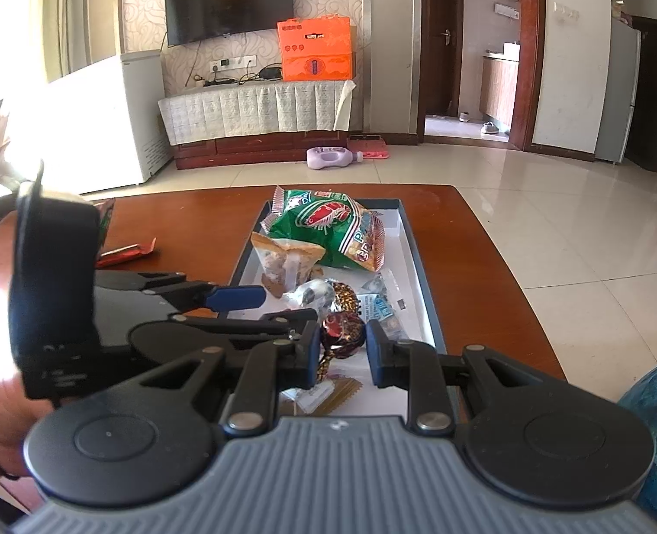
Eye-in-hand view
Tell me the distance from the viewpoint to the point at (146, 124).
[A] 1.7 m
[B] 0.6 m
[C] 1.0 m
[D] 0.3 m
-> A
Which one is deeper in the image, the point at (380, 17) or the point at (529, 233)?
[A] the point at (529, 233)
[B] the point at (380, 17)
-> B
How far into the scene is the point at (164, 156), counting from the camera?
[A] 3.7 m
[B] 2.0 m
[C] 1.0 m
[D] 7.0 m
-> B
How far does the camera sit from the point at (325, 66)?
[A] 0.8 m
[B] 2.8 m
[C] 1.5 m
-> C
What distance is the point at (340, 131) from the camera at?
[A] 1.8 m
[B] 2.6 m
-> A
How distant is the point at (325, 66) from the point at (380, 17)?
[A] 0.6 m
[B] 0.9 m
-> A
